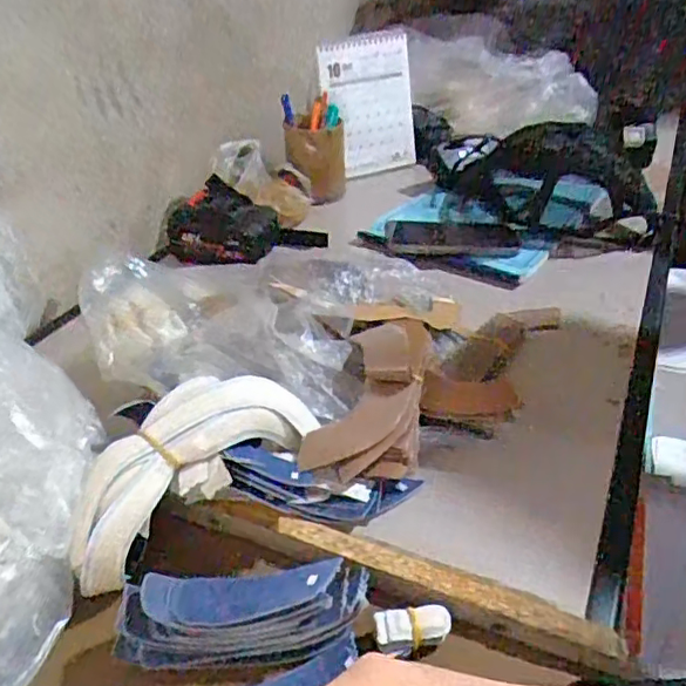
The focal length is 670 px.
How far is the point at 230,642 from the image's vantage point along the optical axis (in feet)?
1.250

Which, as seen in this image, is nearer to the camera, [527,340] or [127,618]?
[127,618]

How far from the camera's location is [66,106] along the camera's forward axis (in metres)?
0.679

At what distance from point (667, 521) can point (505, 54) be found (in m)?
0.880

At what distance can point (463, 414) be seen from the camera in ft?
1.634

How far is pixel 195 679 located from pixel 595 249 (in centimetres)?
63.5

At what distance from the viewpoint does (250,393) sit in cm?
45.1

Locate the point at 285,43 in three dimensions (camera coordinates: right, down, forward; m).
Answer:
(-0.073, -0.381, 0.854)

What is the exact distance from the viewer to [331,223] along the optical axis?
0.876 meters

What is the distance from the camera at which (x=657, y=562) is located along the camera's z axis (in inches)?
19.97

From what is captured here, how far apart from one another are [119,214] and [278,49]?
29.8cm

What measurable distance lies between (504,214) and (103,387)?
543 millimetres

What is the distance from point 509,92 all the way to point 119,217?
2.068ft

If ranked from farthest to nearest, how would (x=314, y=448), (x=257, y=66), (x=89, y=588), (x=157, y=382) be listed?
1. (x=257, y=66)
2. (x=157, y=382)
3. (x=314, y=448)
4. (x=89, y=588)

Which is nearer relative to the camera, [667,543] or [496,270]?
[667,543]

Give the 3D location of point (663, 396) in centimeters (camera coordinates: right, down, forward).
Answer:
(38.3, 6.5, 80.2)

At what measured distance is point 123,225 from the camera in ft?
2.557

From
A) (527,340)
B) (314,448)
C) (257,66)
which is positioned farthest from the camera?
(257,66)

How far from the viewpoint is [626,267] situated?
757 mm

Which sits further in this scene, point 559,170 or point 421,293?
point 559,170

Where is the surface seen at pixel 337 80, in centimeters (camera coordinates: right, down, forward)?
(-0.8, -36.4, 92.9)

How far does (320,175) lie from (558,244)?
1.091ft

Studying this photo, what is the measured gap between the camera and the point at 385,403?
0.486 meters
